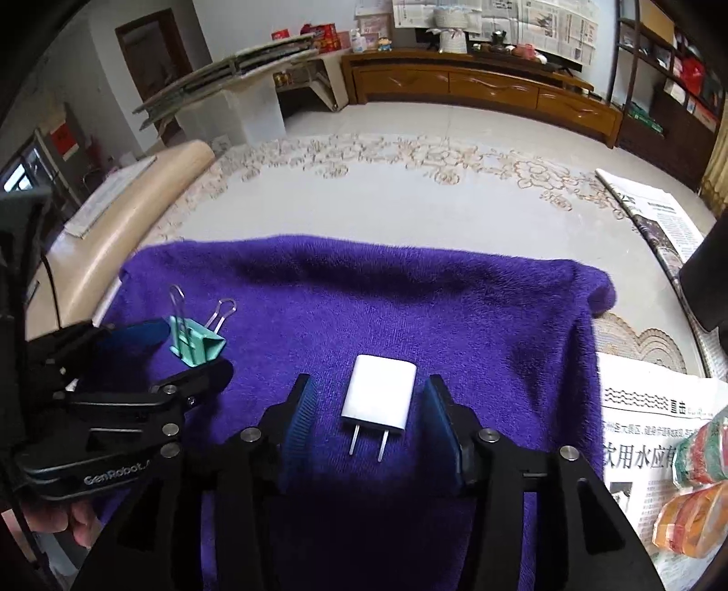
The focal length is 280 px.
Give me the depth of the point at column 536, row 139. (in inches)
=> About 42.6 inches.
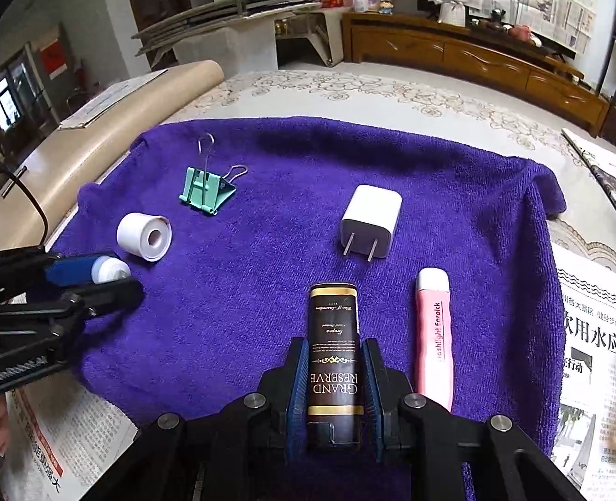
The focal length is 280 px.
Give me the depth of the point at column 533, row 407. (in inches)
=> About 2.8 inches.
